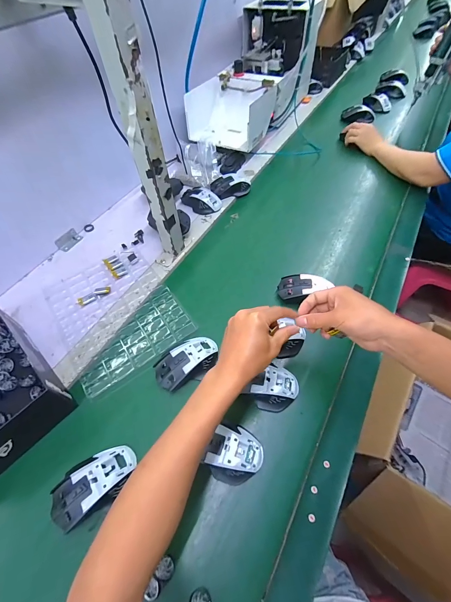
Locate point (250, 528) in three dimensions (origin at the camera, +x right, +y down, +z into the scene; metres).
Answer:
(0.033, 0.300, 0.359)

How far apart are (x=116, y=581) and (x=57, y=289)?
21.41 inches

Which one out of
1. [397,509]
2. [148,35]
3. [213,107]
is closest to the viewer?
[397,509]

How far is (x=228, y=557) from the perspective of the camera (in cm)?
34.5

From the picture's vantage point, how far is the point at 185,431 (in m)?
0.299

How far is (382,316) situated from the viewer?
1.096 ft

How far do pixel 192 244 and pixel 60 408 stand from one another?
0.430 m

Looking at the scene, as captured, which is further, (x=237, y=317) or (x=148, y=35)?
(x=148, y=35)

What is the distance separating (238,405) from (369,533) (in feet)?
1.217

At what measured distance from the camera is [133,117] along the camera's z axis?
40.0cm

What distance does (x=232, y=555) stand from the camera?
34.6cm

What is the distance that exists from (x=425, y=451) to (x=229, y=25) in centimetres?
135.2

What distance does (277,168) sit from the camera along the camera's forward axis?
2.769 feet

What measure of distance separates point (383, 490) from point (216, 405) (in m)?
0.387

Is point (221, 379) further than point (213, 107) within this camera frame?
No

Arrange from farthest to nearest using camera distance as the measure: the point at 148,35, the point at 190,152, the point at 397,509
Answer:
the point at 190,152
the point at 148,35
the point at 397,509

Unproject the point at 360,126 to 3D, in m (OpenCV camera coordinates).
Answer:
(0.415, -0.535, 0.837)

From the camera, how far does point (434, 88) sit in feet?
2.850

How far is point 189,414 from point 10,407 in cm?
33.6

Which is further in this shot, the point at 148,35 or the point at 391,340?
the point at 148,35

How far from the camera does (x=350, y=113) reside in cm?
97.5

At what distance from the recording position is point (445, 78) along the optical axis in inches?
33.07

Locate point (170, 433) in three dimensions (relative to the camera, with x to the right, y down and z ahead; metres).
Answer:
(-0.062, 0.148, 0.305)
